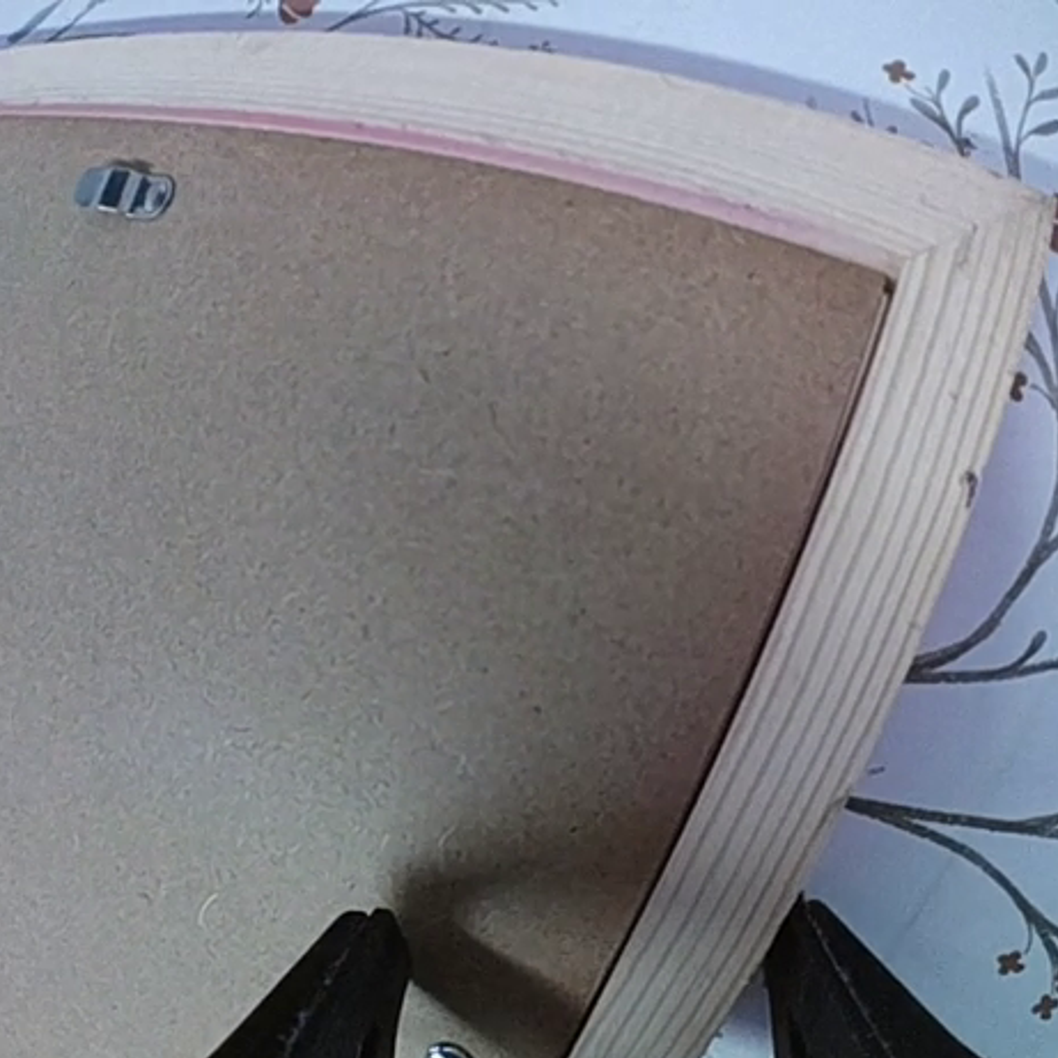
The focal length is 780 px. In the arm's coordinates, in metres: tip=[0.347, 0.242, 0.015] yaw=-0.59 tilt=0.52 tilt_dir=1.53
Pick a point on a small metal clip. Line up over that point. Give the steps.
Small metal clip: at (115, 189)
Spot straight below the gripper: (581, 947)
Error right in the image ≈ -0.079 m
Error up in the image ≈ 0.116 m
Image right, in the arm's axes = (cos(yaw), sin(yaw)) = (cos(-0.59), sin(-0.59)) = (0.831, -0.556)
Image up, in the arm's axes = (-sin(yaw), cos(yaw)) = (0.556, 0.831)
Move = error right × image right + error up × image up = -0.079 × (0.831, -0.556) + 0.116 × (0.556, 0.831) = (-0.001, 0.140) m
Goal = tip + move = (0.347, 0.242) + (-0.001, 0.140) = (0.346, 0.382) m
Length of the move = √((-0.001)² + 0.140²) = 0.140 m
Already lined up (within 0.02 m)? 0.140 ≥ 0.02, so no
